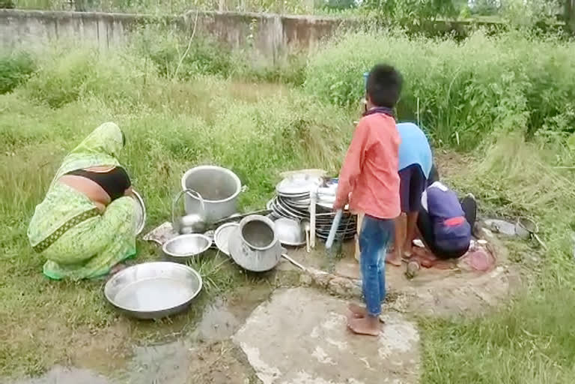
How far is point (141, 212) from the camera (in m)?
4.570
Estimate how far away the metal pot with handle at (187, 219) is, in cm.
453.1
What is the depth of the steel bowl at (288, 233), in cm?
451.6
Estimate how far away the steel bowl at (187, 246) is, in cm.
438.7
